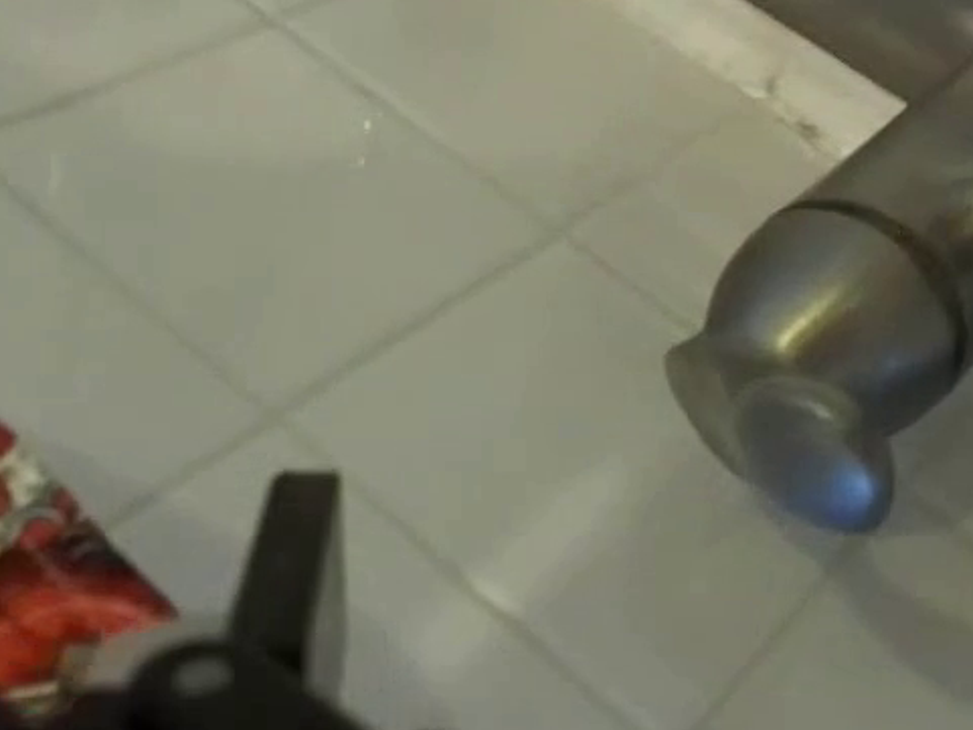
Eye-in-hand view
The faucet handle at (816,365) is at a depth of 28.3 centimeters.
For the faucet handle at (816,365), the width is 4.5 centimeters.
